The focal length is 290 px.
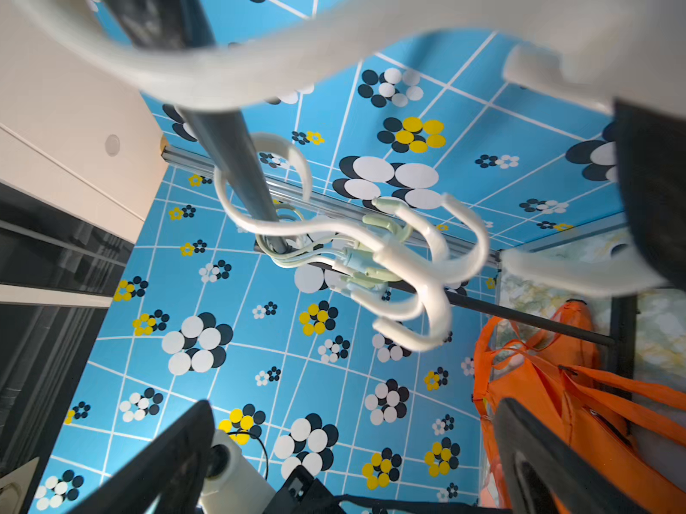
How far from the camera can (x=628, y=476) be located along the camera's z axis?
385 millimetres

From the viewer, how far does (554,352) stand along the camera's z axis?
0.563 metres

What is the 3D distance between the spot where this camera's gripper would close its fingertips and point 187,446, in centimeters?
4.9

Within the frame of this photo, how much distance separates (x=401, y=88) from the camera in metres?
0.413

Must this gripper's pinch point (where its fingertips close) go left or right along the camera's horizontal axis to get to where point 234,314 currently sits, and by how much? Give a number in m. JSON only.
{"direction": "left", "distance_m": 0.269}

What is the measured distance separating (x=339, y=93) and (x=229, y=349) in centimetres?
58.5

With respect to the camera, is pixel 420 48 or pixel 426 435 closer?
pixel 420 48

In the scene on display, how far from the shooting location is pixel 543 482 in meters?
0.073

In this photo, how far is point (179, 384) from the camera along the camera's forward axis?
0.672 meters

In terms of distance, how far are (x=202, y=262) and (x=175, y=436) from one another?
710 mm

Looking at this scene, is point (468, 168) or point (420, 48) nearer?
point (420, 48)

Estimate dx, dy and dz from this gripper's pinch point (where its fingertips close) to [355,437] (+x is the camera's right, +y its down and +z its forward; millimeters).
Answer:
(31, 375, 635)

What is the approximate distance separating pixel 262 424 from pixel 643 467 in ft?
2.215

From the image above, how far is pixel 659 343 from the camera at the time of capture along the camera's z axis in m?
0.414

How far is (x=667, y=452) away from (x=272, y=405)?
2.264ft

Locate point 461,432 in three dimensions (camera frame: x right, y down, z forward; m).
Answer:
(0.321, 0.442, 0.778)

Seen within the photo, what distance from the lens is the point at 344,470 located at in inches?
28.06

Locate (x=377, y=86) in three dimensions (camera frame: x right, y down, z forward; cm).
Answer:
(5.2, -23.5, 41.9)

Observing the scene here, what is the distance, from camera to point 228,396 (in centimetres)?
68.9

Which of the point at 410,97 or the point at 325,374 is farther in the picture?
the point at 325,374

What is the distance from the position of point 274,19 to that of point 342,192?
1.322 ft

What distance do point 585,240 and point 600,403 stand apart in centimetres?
27.8

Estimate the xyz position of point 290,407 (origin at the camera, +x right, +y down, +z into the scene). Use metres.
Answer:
(-0.128, 0.345, 0.712)

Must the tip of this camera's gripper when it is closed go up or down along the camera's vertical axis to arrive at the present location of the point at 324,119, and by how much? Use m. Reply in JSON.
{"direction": "up", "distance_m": 0.281}

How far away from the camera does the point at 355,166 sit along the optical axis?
61.9 centimetres

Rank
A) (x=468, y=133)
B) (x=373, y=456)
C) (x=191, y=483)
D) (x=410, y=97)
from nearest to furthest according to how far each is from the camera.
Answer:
(x=191, y=483) → (x=410, y=97) → (x=468, y=133) → (x=373, y=456)

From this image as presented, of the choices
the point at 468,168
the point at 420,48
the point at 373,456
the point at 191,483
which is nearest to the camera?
the point at 191,483
